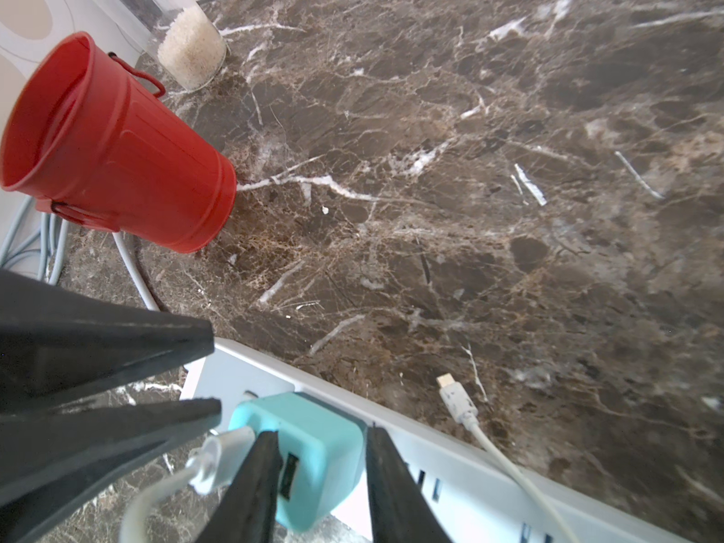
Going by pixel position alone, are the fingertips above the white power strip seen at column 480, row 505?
Yes.
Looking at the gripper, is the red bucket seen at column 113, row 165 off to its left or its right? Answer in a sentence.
Relative to the end effector, the red bucket seen at column 113, row 165 falls on the left.
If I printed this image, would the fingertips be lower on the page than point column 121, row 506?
No.
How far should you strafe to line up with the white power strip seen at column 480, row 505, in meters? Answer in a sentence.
Lining my fingers up with the white power strip seen at column 480, row 505 takes a sideways move of 0.057 m right.
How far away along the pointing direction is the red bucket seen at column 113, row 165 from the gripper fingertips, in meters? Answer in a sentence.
Along the gripper's pointing direction, the red bucket seen at column 113, row 165 lies ahead of the fingertips by 0.123 m.
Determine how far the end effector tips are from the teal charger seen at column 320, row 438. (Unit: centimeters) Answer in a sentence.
The Euclidean distance from the gripper fingertips to the teal charger seen at column 320, row 438 is 0.3 cm.
